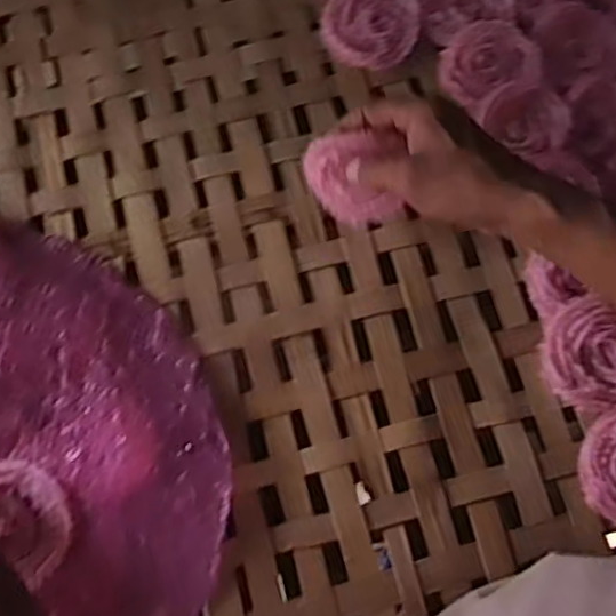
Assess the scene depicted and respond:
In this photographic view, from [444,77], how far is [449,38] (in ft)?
0.103

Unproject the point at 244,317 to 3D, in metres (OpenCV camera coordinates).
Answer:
(-0.044, 0.006, 0.530)

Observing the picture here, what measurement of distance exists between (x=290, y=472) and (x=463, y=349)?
0.143m

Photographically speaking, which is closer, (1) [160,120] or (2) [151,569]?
(2) [151,569]

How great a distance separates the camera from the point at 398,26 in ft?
1.834

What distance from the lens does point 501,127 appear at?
54.6 cm

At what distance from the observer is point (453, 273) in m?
0.538

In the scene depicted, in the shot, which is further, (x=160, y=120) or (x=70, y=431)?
(x=160, y=120)

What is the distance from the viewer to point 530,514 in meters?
0.505

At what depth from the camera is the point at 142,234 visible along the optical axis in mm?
539

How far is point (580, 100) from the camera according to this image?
54.4cm

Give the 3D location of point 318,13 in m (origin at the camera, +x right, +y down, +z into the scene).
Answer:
(0.008, -0.227, 0.567)

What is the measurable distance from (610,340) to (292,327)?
21.7cm

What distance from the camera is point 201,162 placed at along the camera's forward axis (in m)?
0.548

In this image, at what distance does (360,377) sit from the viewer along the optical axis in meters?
0.522

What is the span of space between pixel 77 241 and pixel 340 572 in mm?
282

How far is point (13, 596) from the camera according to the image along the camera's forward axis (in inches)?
17.21

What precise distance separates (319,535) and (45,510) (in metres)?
0.171

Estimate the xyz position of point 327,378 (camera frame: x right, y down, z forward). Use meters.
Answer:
(0.013, 0.047, 0.523)

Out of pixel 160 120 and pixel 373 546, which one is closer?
pixel 373 546

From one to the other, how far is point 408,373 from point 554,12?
0.992 feet
